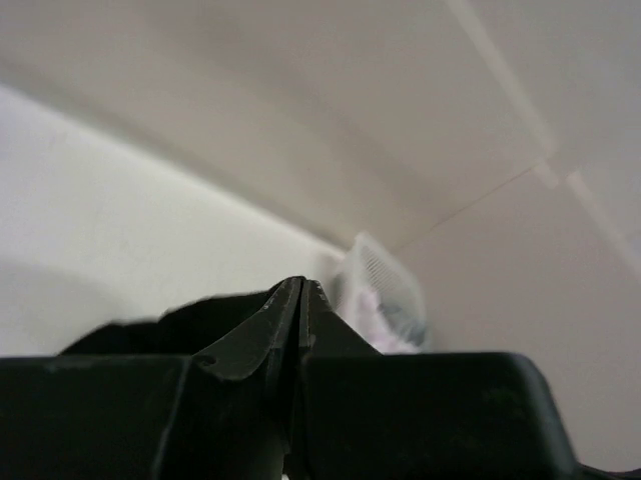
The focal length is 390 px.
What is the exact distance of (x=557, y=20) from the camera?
628 mm

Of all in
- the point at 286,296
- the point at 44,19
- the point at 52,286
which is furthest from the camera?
the point at 44,19

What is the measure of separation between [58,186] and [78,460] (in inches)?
25.00

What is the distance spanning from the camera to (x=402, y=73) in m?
0.677

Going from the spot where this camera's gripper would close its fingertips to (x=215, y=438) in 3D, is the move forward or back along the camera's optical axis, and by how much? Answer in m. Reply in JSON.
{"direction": "back", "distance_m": 0.108}

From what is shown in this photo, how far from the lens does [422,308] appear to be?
99.4 cm

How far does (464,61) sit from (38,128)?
2.272 feet

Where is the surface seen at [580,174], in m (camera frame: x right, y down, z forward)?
(0.572, -0.152, 0.827)

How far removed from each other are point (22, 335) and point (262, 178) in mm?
531

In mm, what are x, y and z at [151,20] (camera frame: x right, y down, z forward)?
(-234, -326, 560)

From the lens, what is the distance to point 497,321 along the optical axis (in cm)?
86.7

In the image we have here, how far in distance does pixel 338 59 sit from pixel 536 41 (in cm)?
33.9

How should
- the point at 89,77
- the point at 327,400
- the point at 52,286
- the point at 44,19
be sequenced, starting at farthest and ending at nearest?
the point at 89,77, the point at 44,19, the point at 52,286, the point at 327,400

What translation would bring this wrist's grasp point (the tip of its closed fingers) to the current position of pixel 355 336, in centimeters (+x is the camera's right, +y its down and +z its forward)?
(1.4, 0.4, -6.0)

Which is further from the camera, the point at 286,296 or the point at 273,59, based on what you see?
the point at 273,59

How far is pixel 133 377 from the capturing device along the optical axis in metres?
0.033

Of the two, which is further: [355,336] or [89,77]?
[89,77]

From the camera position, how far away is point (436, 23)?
0.611 meters

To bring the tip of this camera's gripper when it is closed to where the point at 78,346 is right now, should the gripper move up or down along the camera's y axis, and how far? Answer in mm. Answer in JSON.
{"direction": "down", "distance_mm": 104}

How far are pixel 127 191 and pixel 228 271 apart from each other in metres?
0.216

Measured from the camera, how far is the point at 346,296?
2.748ft

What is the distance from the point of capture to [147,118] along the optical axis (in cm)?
69.1

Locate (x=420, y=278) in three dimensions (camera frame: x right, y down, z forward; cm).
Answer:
(28.9, 8.9, 105.5)

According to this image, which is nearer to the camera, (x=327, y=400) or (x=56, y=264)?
(x=327, y=400)

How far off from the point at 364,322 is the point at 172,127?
52.3cm

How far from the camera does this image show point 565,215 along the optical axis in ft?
2.719

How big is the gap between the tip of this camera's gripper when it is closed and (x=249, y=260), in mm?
626
